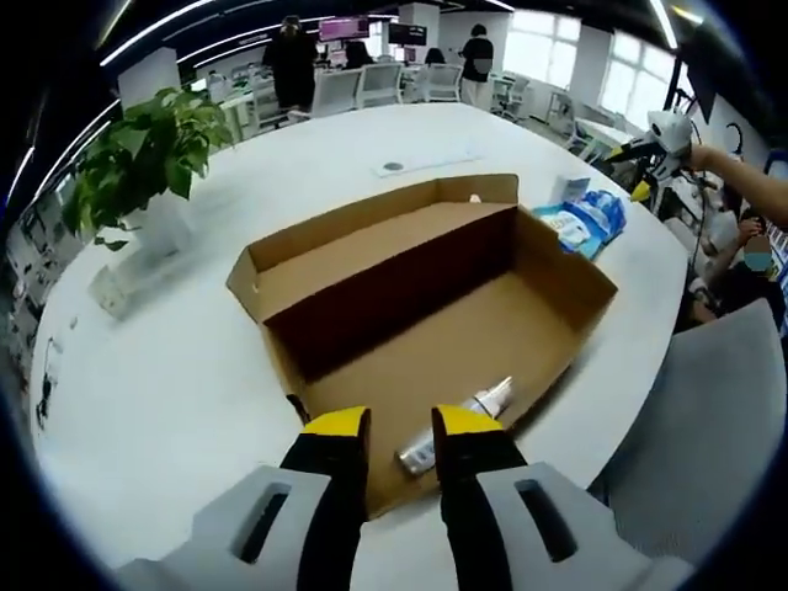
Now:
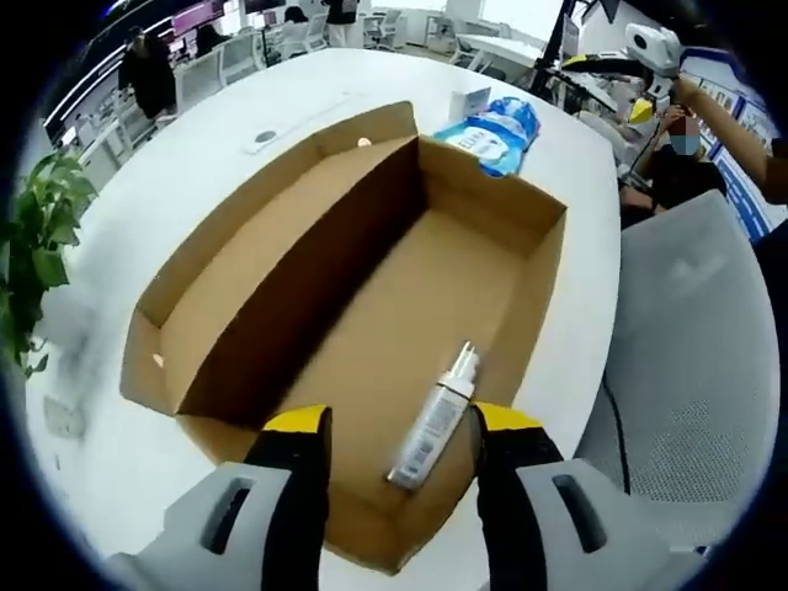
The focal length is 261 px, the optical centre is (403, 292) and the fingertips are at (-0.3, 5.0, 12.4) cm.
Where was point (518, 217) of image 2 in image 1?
[577, 291]
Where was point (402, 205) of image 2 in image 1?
[489, 258]
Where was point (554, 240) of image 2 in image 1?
[600, 313]
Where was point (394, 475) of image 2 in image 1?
[406, 457]
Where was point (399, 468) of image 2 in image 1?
[412, 452]
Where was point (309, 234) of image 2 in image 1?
[410, 252]
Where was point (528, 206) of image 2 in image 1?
[586, 282]
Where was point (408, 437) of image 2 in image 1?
[426, 431]
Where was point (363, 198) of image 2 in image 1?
[461, 243]
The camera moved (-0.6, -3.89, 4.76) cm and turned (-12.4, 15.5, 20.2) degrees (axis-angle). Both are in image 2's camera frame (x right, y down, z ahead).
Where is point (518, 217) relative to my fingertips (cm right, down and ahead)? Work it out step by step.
Same point in image 1: (577, 291)
Lens distortion: too large to triangulate
Depth ≈ 22.1 cm
Right of the camera ≈ 10.9 cm
Down from the camera ≈ -7.1 cm
From the fingertips = (right, down, depth) - fingertips = (10.9, -7.1, 22.1) - (-0.3, 5.0, 12.4) = (11.2, -12.1, 9.7) cm
Would the fingertips close on that exact spot? no
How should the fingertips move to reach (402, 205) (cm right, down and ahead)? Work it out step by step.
Same point in image 1: (489, 258)
Lens distortion: small
Without the rotation = (489, 258) rotated by (12.4, -15.5, -20.2) degrees = (392, 185)
Disparity in y = 185 - 205 = -20 px
Pixels from centre = 185 - 292 = -107 px
Depth = (focal length × move down - pixels from centre × move ahead) / disparity = (261 × (-3.89) - (-107) × 4.76) / (-20) = (-1015.29 - (-509.32)) / (-20) = -505.97 / (-20) = 25.3 cm
Right of the camera ≈ -0.1 cm
Down from the camera ≈ -8.9 cm
From the fingertips = (right, down, depth) - fingertips = (-0.1, -8.9, 25.3) - (-0.3, 5.0, 12.4) = (0.2, -13.9, 12.9) cm
Would the fingertips close on that exact spot? no
